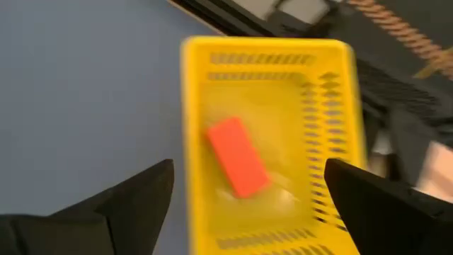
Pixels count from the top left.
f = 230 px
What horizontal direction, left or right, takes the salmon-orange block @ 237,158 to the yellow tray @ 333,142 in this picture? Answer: right
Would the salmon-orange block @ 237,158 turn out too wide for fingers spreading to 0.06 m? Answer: no
